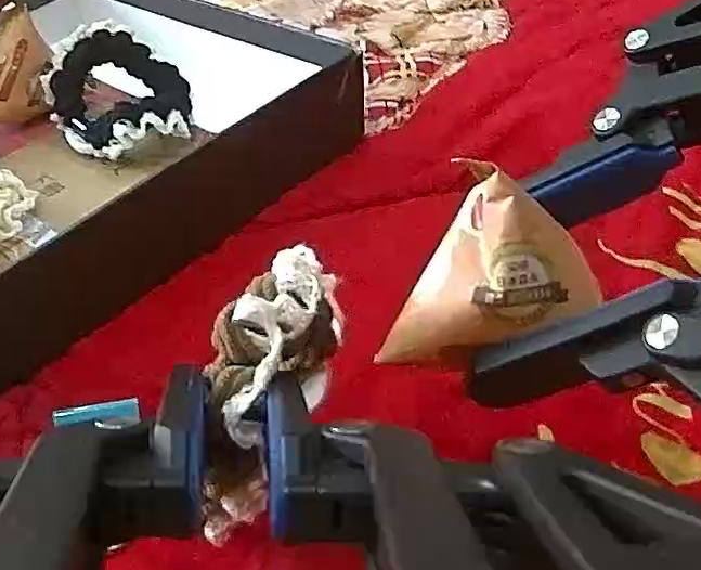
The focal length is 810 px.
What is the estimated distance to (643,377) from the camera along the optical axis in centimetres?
16.4

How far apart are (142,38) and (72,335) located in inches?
8.47

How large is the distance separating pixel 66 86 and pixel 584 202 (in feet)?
0.783

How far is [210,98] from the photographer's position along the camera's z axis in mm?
368

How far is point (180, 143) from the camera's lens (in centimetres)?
33.5

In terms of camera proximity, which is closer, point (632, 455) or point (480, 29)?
point (632, 455)

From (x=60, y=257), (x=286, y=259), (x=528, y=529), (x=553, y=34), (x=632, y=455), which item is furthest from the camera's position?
(x=553, y=34)

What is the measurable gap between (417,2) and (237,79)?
0.450ft

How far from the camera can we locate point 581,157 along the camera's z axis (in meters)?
0.195

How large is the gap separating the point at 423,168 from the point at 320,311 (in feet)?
0.579

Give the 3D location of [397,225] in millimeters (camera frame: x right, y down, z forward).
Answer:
(17, -22, 300)

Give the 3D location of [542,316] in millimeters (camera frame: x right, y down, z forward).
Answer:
(43, 8, 179)

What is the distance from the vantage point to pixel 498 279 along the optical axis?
0.174 metres

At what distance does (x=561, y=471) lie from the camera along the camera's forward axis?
0.101m

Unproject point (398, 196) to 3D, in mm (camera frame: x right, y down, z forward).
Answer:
(19, -34, 313)

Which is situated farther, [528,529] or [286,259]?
[286,259]

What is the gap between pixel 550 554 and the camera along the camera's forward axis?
0.268ft

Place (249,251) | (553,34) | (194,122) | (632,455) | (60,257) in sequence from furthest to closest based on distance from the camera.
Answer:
(553,34), (194,122), (249,251), (60,257), (632,455)

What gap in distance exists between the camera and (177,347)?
10.21 inches

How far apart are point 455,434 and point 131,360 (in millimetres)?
106

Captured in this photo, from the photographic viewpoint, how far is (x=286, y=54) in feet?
1.139

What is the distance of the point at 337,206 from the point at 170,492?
210 millimetres

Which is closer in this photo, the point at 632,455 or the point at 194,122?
the point at 632,455
